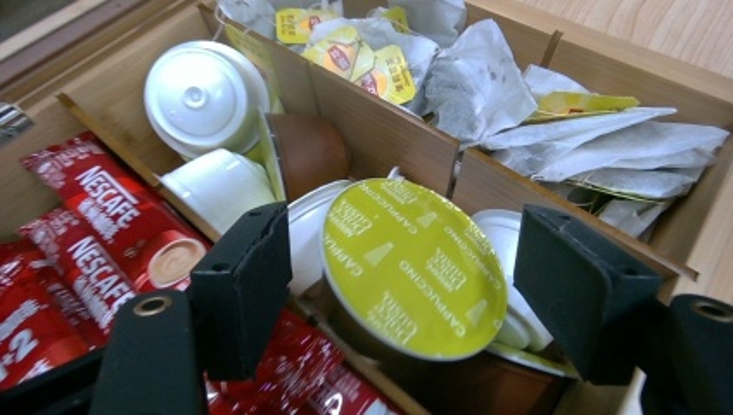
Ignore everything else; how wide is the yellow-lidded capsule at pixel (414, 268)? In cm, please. 5.1cm
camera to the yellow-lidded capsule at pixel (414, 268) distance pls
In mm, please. 90mm
